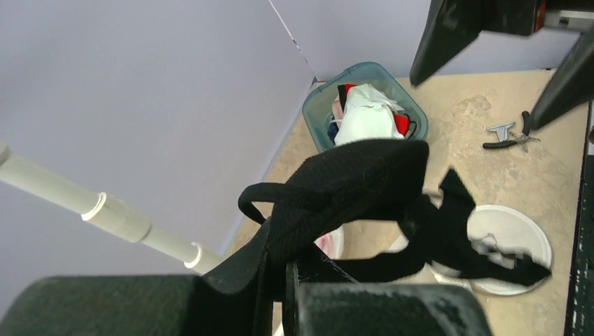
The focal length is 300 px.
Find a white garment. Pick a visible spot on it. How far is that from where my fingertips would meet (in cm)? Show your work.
Where the fingertips would meet: at (285, 221), depth: about 14.8 cm
White garment: at (368, 122), depth: about 69.8 cm
Forward = object depth - fingertip depth = 69.8 - 14.8 = 55.0 cm
Right of the fingertips: about 16.2 cm
Down from the fingertips: about -13.6 cm
Straight-line distance = sqrt(forward^2 + right^2 + down^2) = sqrt(55.0^2 + 16.2^2 + (-13.6)^2) = 58.9 cm
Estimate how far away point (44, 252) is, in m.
0.552
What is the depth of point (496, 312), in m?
0.483
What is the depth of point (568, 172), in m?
0.539
